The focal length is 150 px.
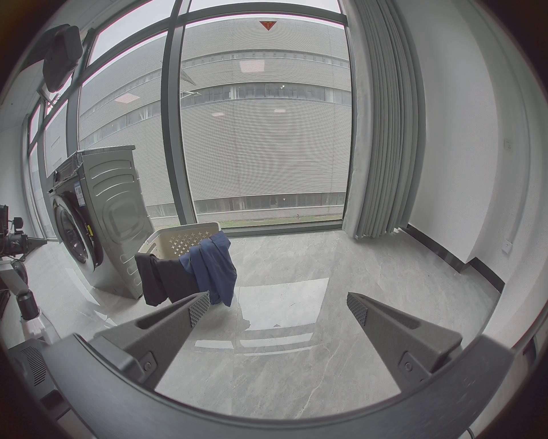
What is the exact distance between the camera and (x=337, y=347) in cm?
45.4

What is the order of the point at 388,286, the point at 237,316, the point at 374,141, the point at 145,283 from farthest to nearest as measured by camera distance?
the point at 374,141
the point at 388,286
the point at 237,316
the point at 145,283

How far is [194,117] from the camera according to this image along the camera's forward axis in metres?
0.92

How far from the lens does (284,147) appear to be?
1106 millimetres

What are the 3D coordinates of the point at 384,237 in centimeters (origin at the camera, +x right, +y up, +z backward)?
(101.1, -16.3, -117.5)

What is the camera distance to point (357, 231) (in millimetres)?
1134

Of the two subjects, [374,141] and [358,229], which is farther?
[358,229]

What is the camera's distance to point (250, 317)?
605 mm

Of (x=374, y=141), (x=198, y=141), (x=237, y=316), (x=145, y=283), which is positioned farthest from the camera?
(x=198, y=141)

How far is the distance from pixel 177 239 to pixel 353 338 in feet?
3.23

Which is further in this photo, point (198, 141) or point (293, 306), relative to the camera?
point (198, 141)

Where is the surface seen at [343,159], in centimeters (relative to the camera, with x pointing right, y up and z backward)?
(60.7, 53.1, -118.3)

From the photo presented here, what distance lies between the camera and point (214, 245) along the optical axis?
0.54 metres

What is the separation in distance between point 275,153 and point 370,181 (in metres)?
0.75

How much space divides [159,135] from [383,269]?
6.281 ft

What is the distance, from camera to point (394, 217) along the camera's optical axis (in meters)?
1.10

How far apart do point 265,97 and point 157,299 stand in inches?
55.08

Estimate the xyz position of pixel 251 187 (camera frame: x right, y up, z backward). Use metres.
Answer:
(-0.193, 0.267, -1.205)

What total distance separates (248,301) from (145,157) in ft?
4.47

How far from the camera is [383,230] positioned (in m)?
1.12

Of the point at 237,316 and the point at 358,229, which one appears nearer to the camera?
the point at 237,316

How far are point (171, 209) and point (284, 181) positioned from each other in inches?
40.44

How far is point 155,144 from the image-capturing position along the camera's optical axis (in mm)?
916
